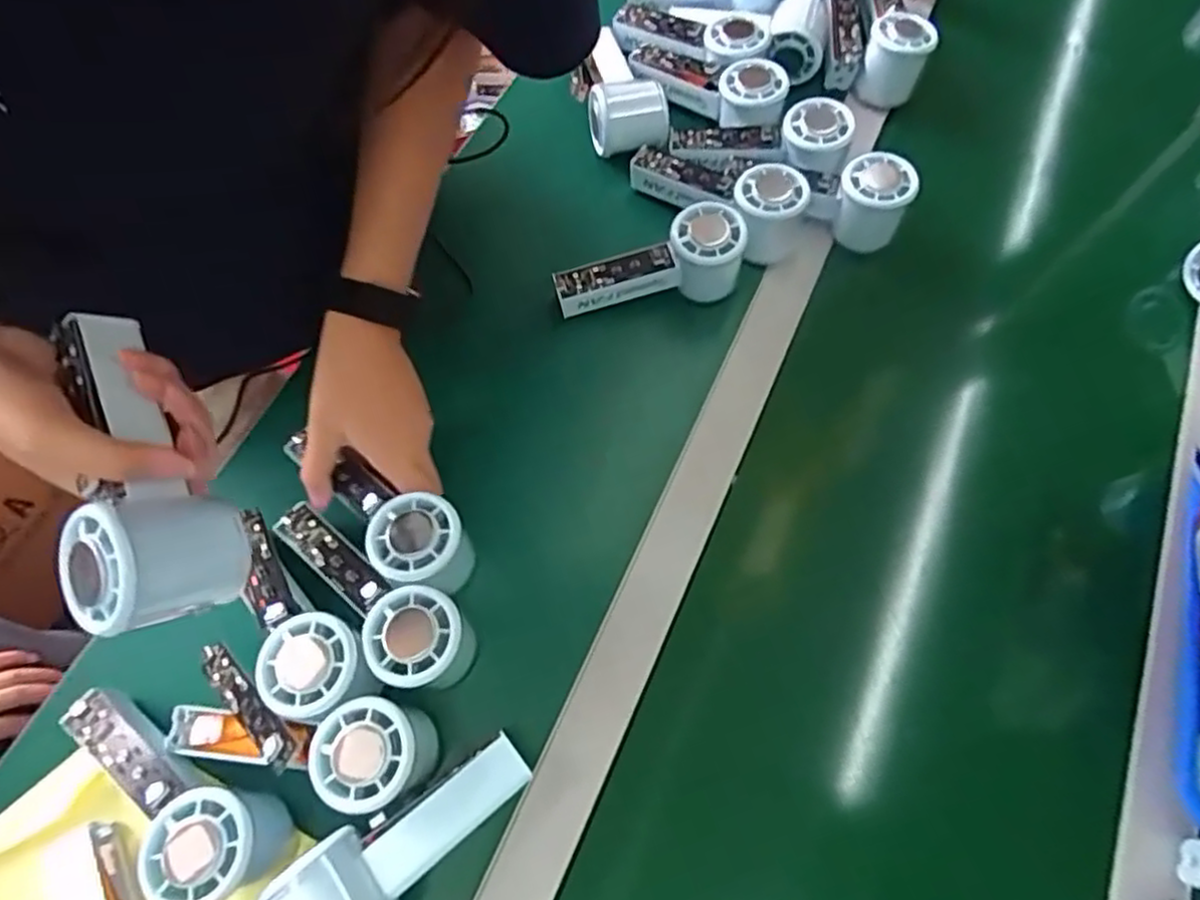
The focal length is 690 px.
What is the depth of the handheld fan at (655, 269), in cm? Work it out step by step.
Edges: (563, 318), (747, 227)
Actual size: about 16.3 cm
Apparent size = sqrt((747 - 563)^2 + (318 - 227)^2) = 205 px
Depth = focal length * actual size / apparent size = 690 * 16.3 / 205 = 54.9 cm
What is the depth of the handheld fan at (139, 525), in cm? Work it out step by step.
Edges: (73, 313), (167, 622)
Actual size: about 15.8 cm
Apparent size = sqrt((167 - 73)^2 + (622 - 313)^2) = 323 px
Depth = focal length * actual size / apparent size = 690 * 15.8 / 323 = 33.8 cm
